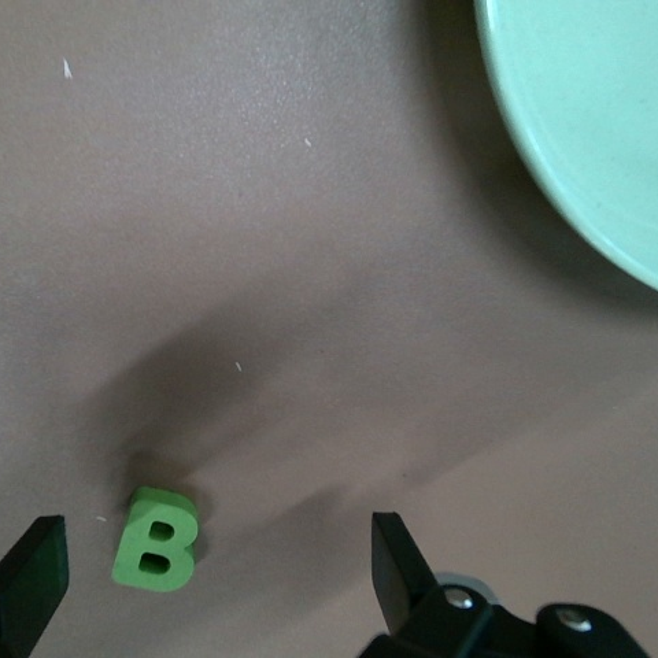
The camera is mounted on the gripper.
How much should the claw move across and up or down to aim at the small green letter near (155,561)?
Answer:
Just 2.1 centimeters to the left and 1.5 centimeters down.
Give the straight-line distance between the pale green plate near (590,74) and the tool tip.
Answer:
Estimated at 16.8 centimeters.
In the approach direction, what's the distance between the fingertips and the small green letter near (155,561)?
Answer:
Close to 0.5 centimeters.
